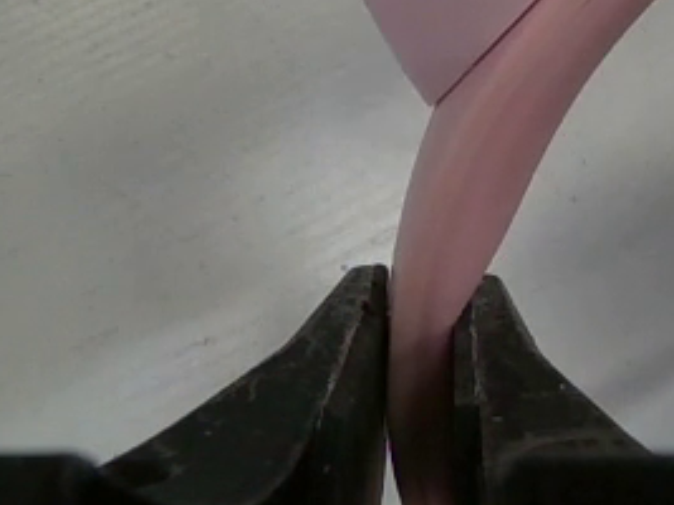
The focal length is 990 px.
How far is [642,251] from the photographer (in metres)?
0.269

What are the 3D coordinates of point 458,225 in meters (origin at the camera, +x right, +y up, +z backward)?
(0.015, 0.003, -0.119)

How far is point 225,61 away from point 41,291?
2.68 inches

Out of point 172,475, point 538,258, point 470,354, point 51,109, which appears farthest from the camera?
point 538,258

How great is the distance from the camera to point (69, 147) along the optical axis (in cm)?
23.6

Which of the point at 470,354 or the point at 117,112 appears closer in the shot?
the point at 470,354

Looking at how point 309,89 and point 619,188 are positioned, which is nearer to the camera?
point 309,89

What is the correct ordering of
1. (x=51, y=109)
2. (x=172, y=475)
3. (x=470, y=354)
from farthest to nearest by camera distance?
(x=51, y=109)
(x=470, y=354)
(x=172, y=475)

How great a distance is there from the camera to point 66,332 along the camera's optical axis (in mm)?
242

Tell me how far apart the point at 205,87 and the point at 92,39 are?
0.027 m

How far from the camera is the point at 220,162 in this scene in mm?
243

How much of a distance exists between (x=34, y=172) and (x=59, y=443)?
0.064m

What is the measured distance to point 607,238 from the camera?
26.7 centimetres

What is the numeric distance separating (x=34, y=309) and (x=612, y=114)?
0.153 metres

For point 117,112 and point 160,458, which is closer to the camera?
point 160,458

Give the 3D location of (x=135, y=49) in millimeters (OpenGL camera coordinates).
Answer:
(-46, 47, -235)

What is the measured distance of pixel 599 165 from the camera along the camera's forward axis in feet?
0.861

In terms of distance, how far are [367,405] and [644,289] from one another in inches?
7.10

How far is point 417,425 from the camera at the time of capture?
13.0 centimetres

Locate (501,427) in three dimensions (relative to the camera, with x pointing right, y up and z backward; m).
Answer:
(0.015, -0.016, -0.088)

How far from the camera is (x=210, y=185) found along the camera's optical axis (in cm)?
24.3

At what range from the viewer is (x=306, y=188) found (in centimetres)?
24.8
